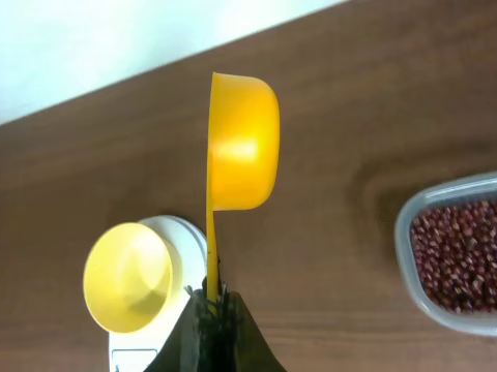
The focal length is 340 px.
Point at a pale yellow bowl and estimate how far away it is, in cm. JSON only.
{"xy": [126, 283], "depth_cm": 41.7}
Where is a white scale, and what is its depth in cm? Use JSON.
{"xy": [136, 346], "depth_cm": 41.0}
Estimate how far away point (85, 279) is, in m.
0.39
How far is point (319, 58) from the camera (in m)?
0.44
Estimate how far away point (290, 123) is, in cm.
43.4
